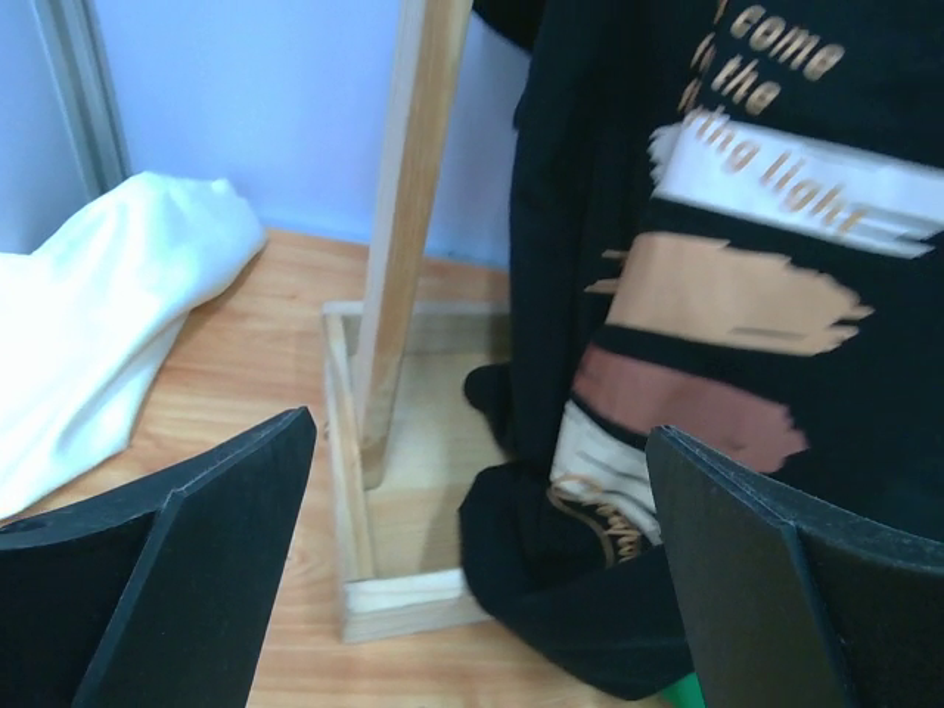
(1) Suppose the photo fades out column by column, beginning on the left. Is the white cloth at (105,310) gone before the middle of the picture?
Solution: yes
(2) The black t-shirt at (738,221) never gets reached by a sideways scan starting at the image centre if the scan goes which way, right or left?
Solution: left
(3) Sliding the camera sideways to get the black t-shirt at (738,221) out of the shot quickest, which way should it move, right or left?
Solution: left
